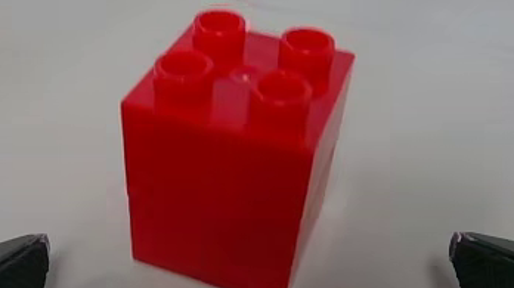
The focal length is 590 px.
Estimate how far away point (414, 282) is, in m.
0.12
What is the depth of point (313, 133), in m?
0.09
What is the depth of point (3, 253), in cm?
8.3
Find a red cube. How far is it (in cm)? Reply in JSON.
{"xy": [235, 158], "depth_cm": 9.5}
